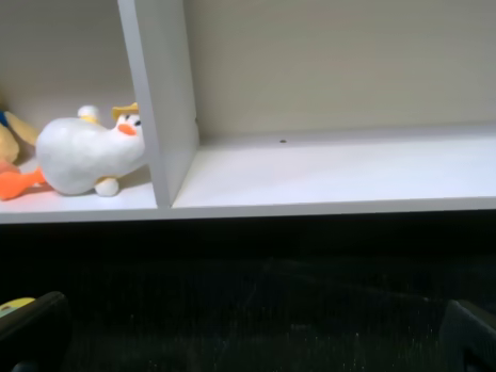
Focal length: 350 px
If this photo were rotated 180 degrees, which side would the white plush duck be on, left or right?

right

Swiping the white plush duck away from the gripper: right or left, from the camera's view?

left

